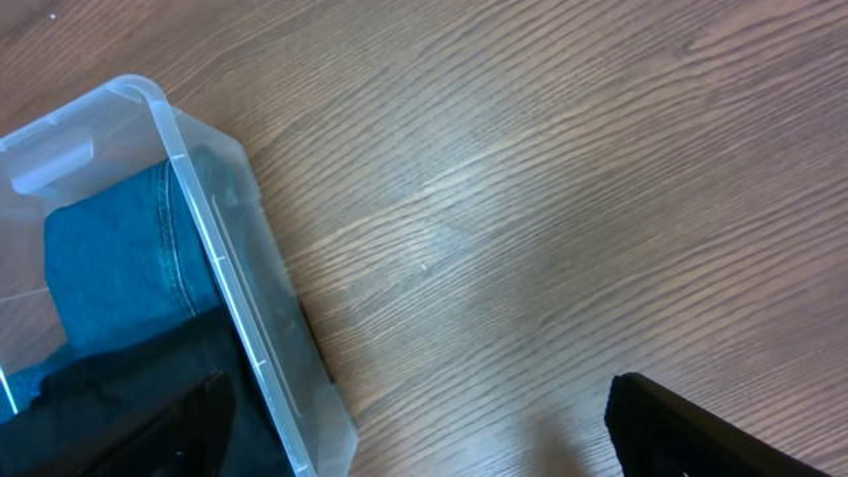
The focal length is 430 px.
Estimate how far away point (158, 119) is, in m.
0.311
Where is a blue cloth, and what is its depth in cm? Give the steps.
Position in the image: (127, 273)
Edges: (54, 211), (125, 346)
Span in the image = √((125 - 54)² + (346 - 211)²) = 153 px
Real span ≈ 14.3 cm
Depth = focal length · real span / span in the image = 430 · 14.3 / 153 = 40.2 cm
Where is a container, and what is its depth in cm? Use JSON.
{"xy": [119, 130], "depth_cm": 36.3}
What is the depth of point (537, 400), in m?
0.411
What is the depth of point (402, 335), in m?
0.428
